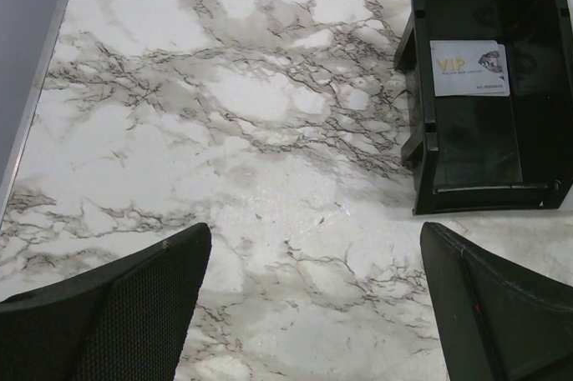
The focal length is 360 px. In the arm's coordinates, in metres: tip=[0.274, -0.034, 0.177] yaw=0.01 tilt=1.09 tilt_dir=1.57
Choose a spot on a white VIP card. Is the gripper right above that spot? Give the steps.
White VIP card: pixel (469, 74)
Spot straight below the gripper: (319, 247)
Gap right in the image ≈ 0.141 m
Gap up in the image ≈ 0.160 m
Image right, in the arm's axes = (cos(yaw), sin(yaw)) = (cos(0.01), sin(0.01)) = (1.000, 0.010)
Image up, in the arm's axes = (-sin(yaw), cos(yaw)) = (-0.010, 1.000)
Move = gap right × image right + gap up × image up = 0.141 × (1.000, 0.010) + 0.160 × (-0.010, 1.000) = (0.139, 0.161) m
New position = tip + move = (0.274, -0.034) + (0.139, 0.161) = (0.413, 0.127) m
Length of the move = √(0.139² + 0.161²) = 0.213 m
Lined up (within 0.02 m)? 0.213 ≥ 0.02, so no
